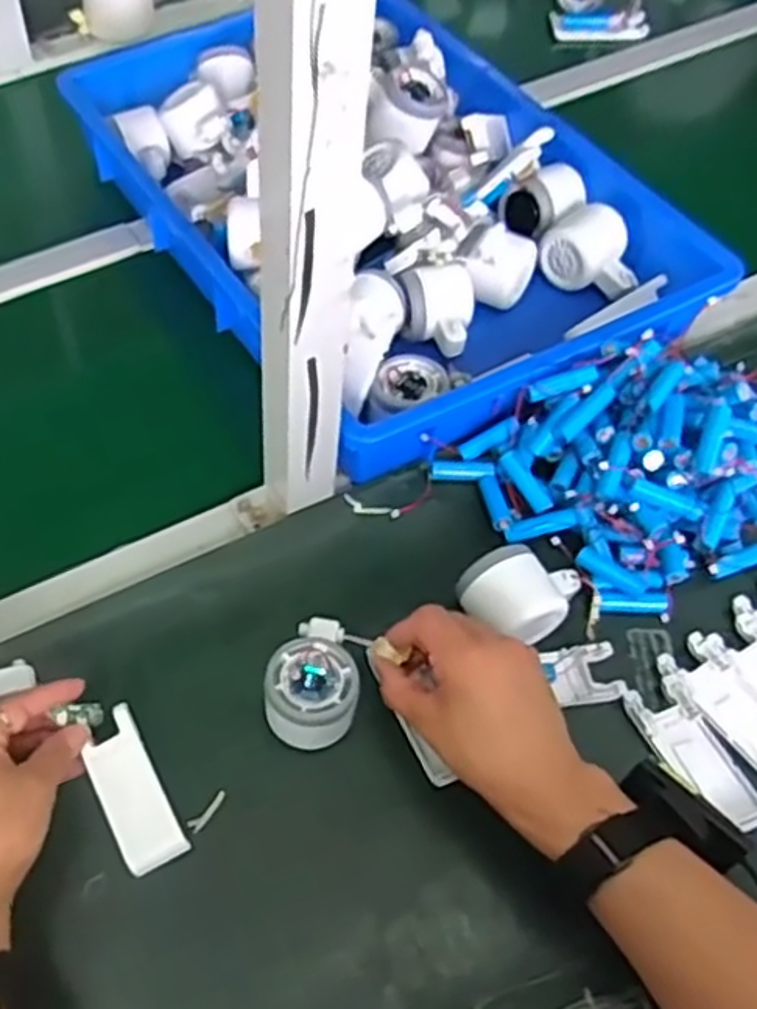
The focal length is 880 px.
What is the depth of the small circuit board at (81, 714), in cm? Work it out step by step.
Edge pixels: (51, 714), (104, 716)
Real size ~ 3.4 cm
Size in pixels = sqrt((104 - 51)**2 + (716 - 714)**2) = 53 px
Distance = focal length * real size / size in pixels = 880 * 3.4 / 53 = 56.5 cm
